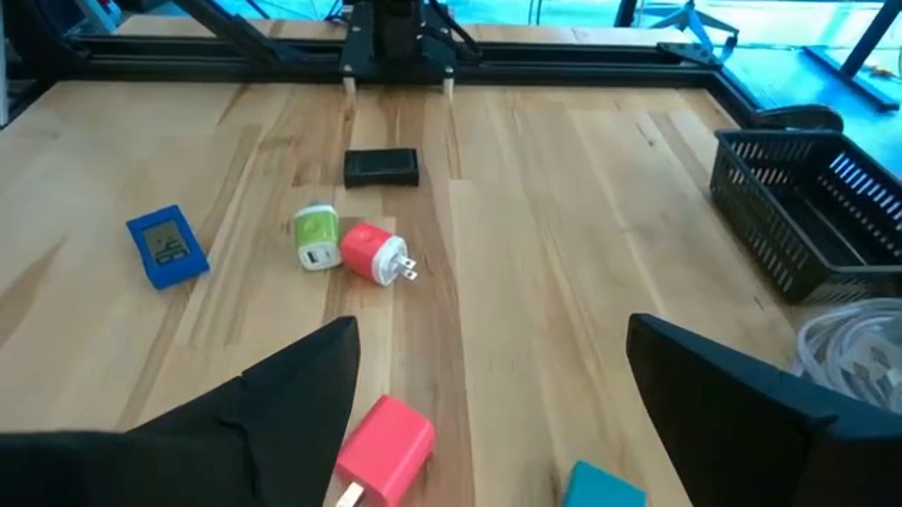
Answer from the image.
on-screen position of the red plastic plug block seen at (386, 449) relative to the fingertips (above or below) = below
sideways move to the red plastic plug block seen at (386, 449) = 4.3 cm to the left
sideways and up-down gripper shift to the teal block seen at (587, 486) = 4.8 cm to the right / 11.9 cm down
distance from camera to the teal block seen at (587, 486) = 20.9 cm
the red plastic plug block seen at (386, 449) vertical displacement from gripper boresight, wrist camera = 9.8 cm down
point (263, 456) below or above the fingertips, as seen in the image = below
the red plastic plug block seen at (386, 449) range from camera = 20.2 cm
